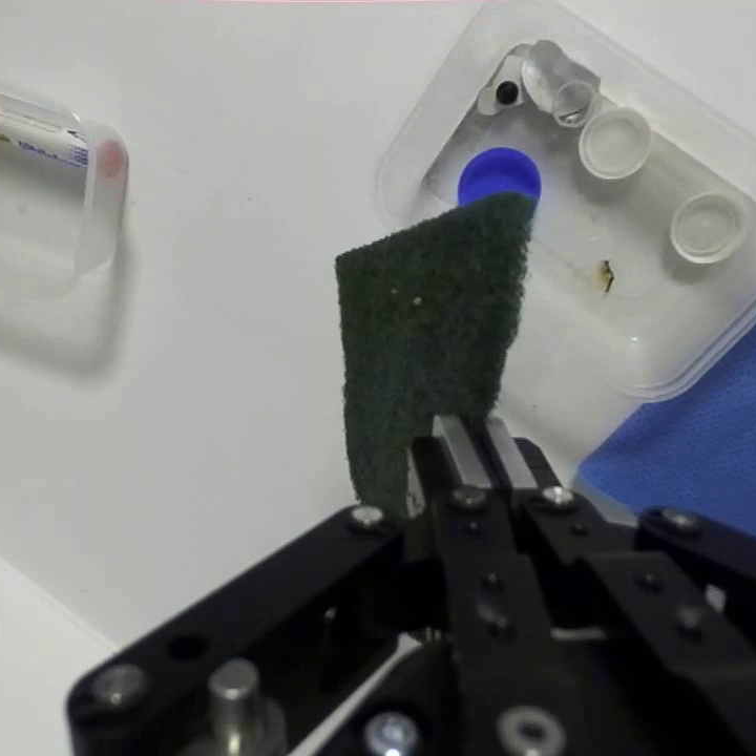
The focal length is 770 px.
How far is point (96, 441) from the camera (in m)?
0.500
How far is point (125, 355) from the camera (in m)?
0.473
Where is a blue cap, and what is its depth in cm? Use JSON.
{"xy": [501, 169], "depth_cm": 36.8}
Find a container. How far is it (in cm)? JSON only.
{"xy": [688, 224], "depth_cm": 35.1}
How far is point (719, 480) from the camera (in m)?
0.384
